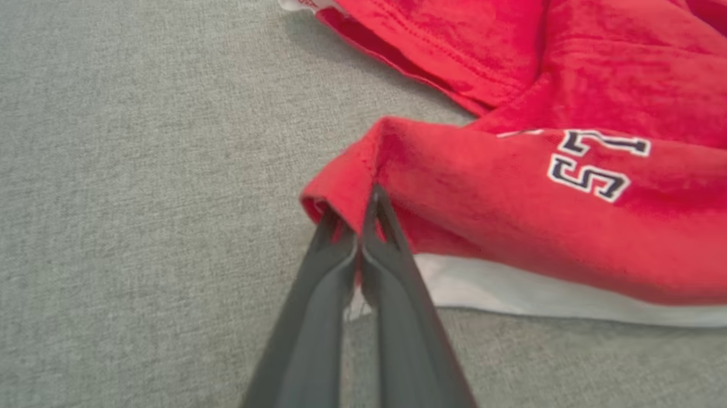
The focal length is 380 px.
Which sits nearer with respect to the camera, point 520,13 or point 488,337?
point 488,337

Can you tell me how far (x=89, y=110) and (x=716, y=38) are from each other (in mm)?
255

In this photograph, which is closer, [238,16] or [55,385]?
[55,385]

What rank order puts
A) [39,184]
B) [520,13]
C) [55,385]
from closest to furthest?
[55,385], [39,184], [520,13]

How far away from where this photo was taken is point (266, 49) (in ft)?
0.56

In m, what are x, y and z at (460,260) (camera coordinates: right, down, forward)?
(0.033, 0.019, 0.130)

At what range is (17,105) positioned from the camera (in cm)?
14.8

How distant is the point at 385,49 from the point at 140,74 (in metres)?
0.11

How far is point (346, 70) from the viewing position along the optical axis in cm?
16.8

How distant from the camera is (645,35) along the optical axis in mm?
141

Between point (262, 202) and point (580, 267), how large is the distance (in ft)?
0.34

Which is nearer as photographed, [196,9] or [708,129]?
[708,129]

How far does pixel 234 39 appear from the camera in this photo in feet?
0.57

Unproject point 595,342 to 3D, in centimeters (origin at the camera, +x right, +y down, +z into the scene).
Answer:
(7.4, 4.4, 12.6)

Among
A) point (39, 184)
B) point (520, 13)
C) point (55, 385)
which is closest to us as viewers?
point (55, 385)

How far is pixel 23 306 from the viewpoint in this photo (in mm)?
113

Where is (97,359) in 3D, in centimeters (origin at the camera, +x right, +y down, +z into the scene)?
(-7.8, 4.6, 10.9)

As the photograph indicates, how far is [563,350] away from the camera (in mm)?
124

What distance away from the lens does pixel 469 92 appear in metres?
0.16

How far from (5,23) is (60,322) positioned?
170mm

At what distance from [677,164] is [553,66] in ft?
0.18

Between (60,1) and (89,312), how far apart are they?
6.94 inches

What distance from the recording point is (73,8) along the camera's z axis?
0.18 metres
